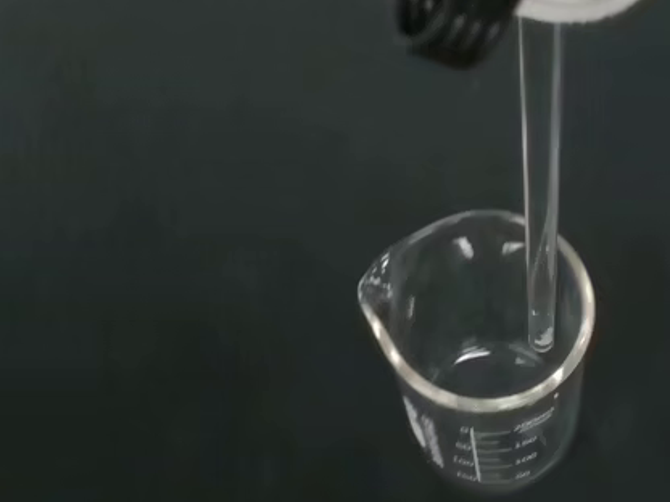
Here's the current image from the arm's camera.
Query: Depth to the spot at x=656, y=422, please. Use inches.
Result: 14.7in
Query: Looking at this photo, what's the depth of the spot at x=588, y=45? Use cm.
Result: 46.9cm
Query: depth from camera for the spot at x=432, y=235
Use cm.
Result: 32.1cm
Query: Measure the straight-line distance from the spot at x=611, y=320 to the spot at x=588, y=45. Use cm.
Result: 14.8cm
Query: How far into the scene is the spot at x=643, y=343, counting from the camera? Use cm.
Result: 39.1cm
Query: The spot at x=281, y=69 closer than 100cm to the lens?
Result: Yes
